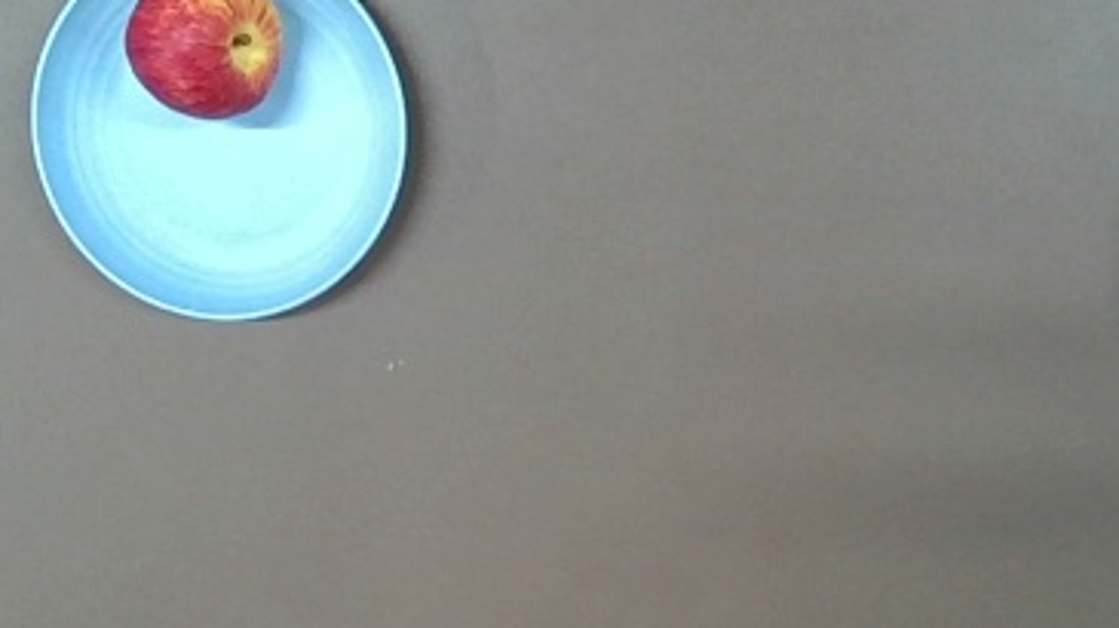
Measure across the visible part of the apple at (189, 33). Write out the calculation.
Physical size ≈ 7.4 cm
Edges: (132, 11), (280, 70)
Apparent size = √((280 − 132)² + (70 − 11)²) = 159 px
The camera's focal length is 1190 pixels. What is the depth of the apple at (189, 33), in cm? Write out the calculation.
Depth = focal length × physical size ÷ apparent size = 1190 × 7.4 ÷ 159 = 55.4 cm
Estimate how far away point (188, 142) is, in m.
0.63
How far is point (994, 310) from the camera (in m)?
0.63
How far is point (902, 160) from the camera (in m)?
0.62
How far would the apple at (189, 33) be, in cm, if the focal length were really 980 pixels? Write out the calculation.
Depth = focal length × physical size ÷ apparent size = 980 × 7.4 ÷ 159 = 45.6 cm
